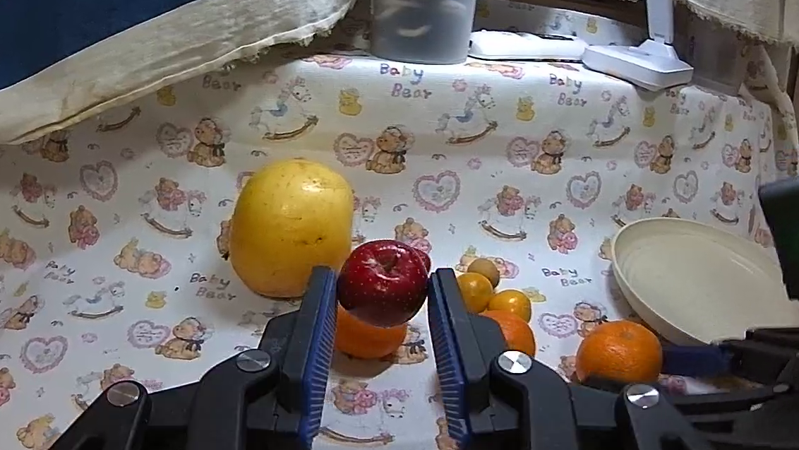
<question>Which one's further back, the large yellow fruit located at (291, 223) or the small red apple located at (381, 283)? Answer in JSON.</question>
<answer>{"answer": "large yellow fruit"}</answer>
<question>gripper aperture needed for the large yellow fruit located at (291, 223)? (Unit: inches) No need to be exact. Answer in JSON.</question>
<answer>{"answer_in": 3}</answer>
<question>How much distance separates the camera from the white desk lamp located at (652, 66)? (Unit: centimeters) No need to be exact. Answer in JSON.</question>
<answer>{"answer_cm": 31}</answer>
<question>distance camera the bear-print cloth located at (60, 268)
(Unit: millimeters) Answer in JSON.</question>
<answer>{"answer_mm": 268}</answer>
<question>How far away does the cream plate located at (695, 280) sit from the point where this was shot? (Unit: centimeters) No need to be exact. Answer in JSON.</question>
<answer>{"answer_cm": 28}</answer>
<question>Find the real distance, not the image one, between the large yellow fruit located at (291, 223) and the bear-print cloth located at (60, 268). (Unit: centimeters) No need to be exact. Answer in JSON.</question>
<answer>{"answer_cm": 21}</answer>
